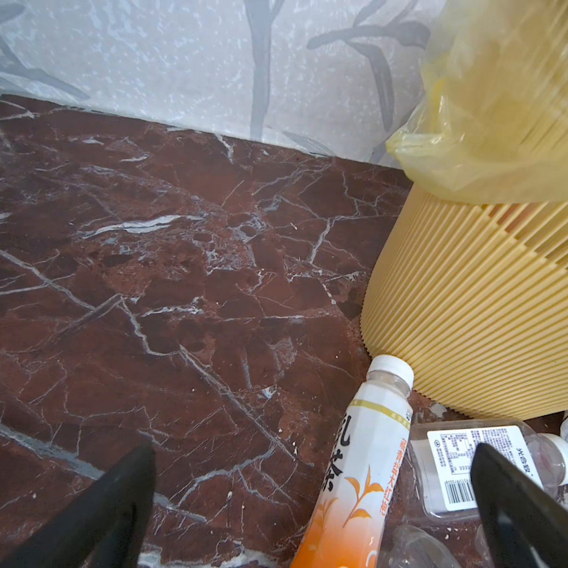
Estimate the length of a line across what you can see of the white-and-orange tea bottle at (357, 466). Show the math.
Real size ~ 4.8 cm
Edge pixels: (330, 457), (396, 480)
Size in pixels = sqrt((396 - 330)**2 + (480 - 457)**2) = 70 px
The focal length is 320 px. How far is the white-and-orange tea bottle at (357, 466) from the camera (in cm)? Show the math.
Depth = focal length * real size / size in pixels = 320 * 4.8 / 70 = 21.9 cm
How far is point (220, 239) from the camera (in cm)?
37.4
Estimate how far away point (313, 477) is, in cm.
26.5
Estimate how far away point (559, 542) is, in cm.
6.1
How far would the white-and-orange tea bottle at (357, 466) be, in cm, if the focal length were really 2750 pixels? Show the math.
Depth = focal length * real size / size in pixels = 2750 * 4.8 / 70 = 188.6 cm
